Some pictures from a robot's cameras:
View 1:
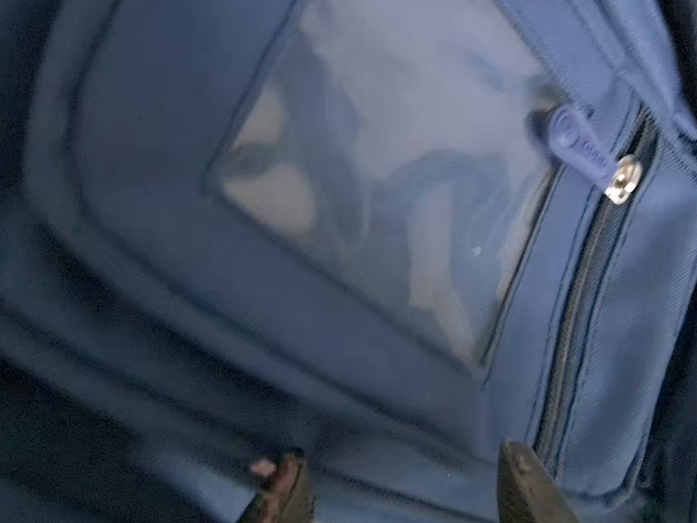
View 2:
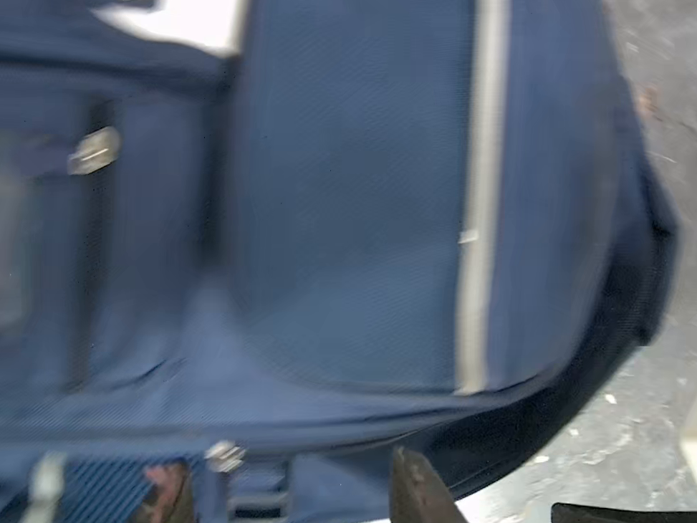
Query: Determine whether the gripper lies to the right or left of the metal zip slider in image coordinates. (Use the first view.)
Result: left
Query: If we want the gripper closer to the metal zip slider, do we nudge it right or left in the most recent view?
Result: left
